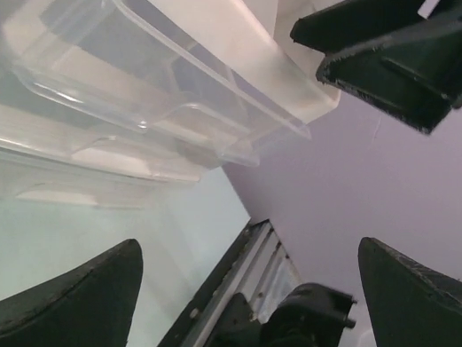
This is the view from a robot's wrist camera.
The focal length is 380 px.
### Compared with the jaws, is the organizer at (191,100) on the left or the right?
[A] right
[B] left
[B] left

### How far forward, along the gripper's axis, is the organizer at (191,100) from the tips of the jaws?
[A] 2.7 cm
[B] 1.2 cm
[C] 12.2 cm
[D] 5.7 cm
[C] 12.2 cm

